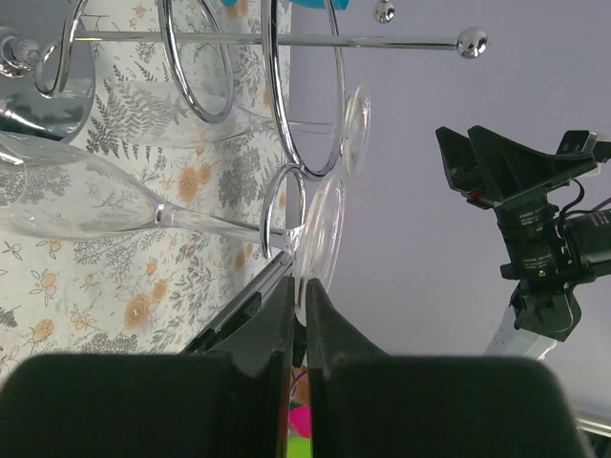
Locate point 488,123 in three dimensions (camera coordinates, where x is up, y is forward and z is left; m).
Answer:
(0.222, 0.740, -0.362)

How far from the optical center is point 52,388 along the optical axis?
0.03 metres

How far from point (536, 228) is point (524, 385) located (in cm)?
46.6

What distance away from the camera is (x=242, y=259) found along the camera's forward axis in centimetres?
68.7

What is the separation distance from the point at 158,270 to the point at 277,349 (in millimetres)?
421

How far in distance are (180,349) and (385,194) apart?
544 millimetres

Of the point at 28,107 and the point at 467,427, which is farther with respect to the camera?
the point at 28,107

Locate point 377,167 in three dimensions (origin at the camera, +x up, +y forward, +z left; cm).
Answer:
(14.9, 83.4, -15.6)

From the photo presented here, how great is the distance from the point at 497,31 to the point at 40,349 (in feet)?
2.76

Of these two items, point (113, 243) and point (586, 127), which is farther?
point (586, 127)

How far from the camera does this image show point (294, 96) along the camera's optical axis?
0.83 metres

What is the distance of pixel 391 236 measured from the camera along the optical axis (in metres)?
0.88

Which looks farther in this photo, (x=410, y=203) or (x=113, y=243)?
(x=410, y=203)

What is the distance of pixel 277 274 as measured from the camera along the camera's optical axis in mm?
879

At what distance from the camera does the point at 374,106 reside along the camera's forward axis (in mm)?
792

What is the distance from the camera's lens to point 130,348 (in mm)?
429

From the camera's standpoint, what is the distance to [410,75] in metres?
0.75
